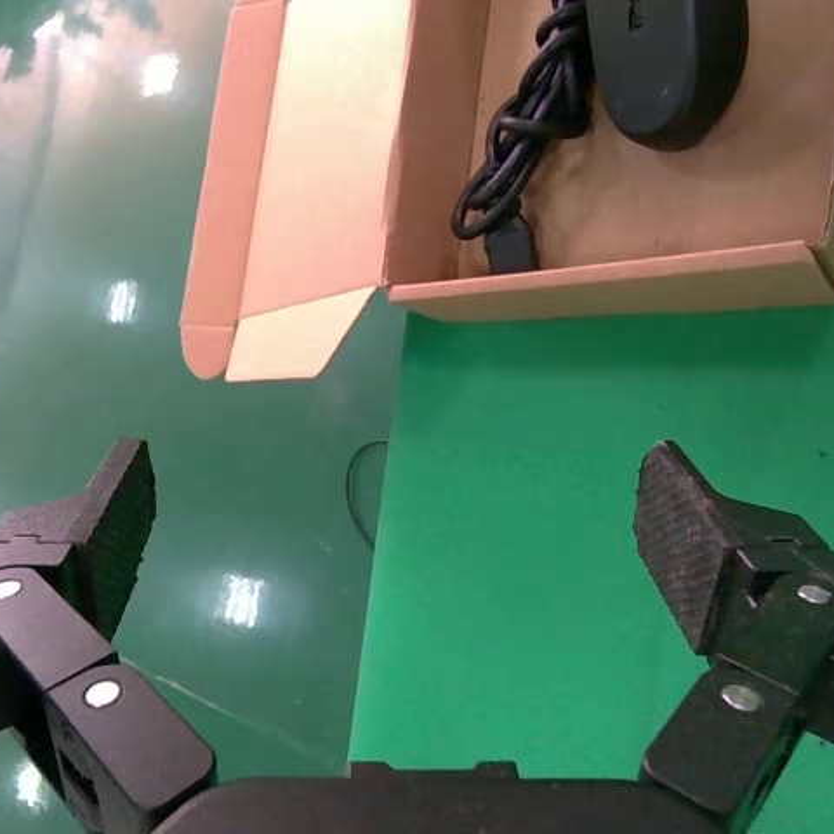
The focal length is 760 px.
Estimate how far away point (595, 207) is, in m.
0.367
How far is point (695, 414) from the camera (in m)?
0.309
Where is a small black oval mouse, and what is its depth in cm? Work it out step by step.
Position in the image: (668, 42)
Opposite edges: (596, 75), (742, 75)
Span in the image = 742 - 596 = 146 px
Real span ≈ 6.1 cm
Depth = focal length * real span / span in the image = 760 * 6.1 / 146 = 31.8 cm
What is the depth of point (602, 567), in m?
0.326
